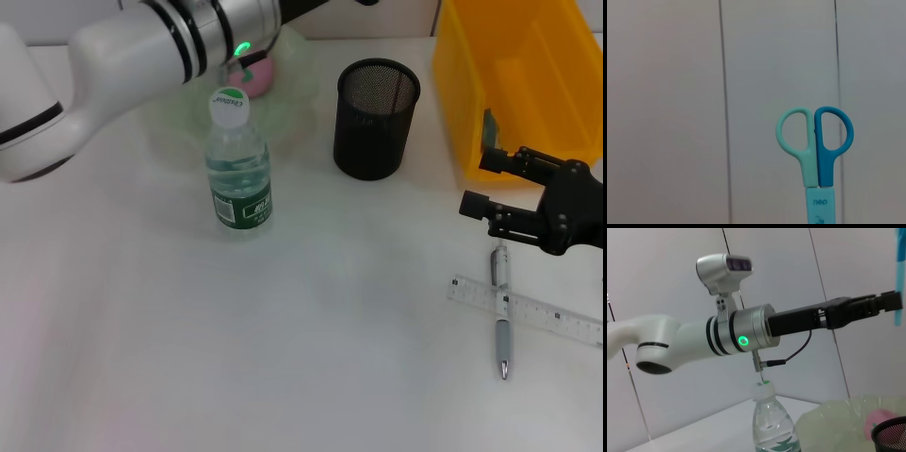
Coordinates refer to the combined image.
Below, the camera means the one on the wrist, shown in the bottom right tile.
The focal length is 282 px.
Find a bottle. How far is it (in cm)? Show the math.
Position in the image: (773, 423)
Opposite edges: (752, 423), (788, 415)
Size in the image = √((788 − 752)² + (423 − 415)²) = 37 px
Actual size ≈ 5.0 cm
Depth = focal length × actual size / size in the image = 282 × 5.0 / 37 = 38.1 cm
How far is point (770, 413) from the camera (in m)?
0.374
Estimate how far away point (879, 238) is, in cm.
49.6
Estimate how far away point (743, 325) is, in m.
0.371
